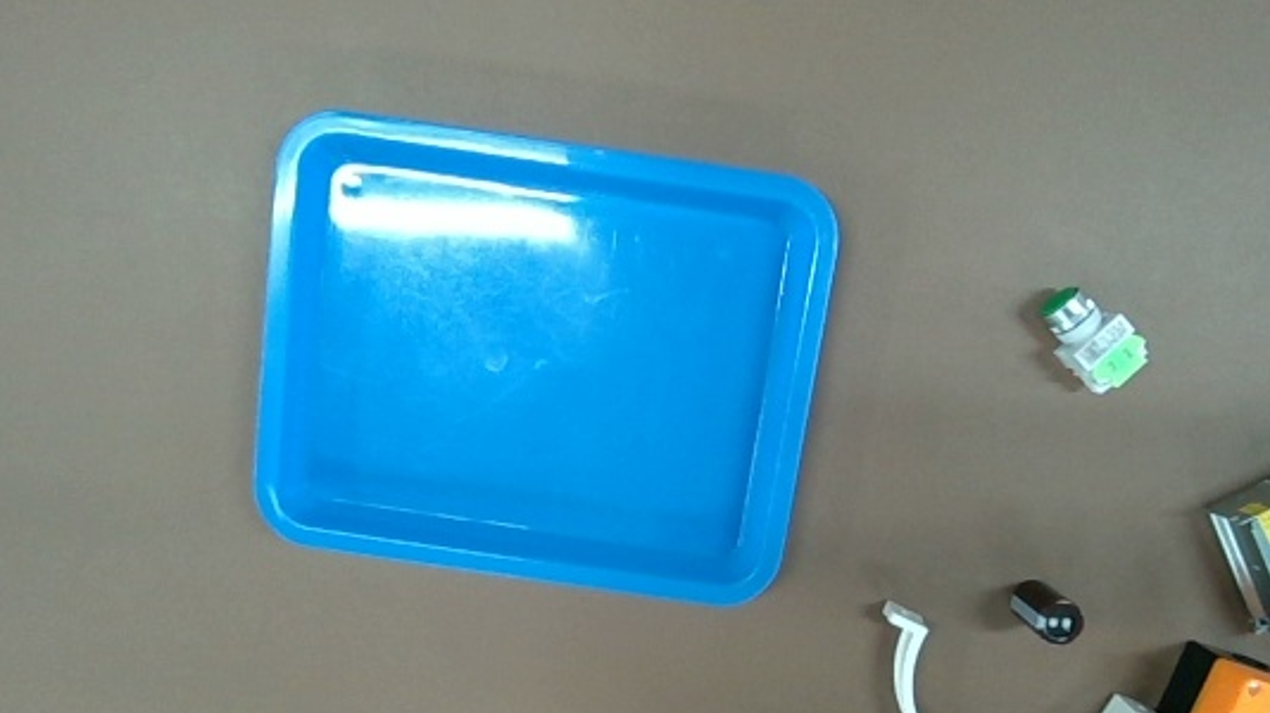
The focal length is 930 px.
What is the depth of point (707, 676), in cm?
62.1
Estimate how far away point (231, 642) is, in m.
0.621
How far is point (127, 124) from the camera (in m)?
0.560
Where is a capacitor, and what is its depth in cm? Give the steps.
Position in the image: (1052, 619)
Edges: (1014, 588), (1077, 635)
Apparent size = √((1077 − 1014)² + (635 − 588)²) = 79 px
True size ≈ 4.7 cm
Distance = focal length × true size ÷ apparent size = 930 × 4.7 ÷ 79 = 55.3 cm
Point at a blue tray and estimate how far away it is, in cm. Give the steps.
Position in the image: (541, 348)
Edges: (268, 320), (809, 398)
Apparent size = √((809 − 268)² + (398 − 320)²) = 547 px
True size ≈ 33.2 cm
Distance = focal length × true size ÷ apparent size = 930 × 33.2 ÷ 547 = 56.4 cm
